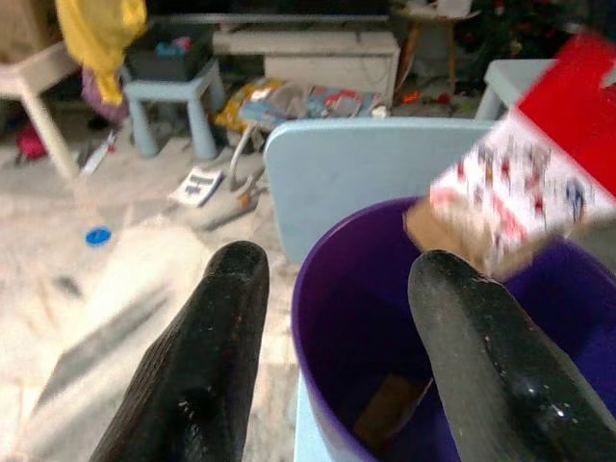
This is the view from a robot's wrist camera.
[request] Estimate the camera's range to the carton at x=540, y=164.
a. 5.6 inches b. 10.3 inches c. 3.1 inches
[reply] b
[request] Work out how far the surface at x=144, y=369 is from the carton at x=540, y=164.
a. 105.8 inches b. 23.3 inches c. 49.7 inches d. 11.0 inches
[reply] d
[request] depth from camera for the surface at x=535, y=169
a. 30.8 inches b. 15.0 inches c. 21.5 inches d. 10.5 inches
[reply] d
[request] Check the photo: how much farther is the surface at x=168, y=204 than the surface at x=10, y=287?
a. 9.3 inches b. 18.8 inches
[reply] a
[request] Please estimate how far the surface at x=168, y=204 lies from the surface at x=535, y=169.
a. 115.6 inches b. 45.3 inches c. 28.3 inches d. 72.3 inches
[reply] b
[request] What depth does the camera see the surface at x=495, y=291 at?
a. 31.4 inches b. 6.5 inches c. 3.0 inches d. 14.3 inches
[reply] c
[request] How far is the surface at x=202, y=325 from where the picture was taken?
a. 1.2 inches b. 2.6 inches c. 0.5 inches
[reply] b
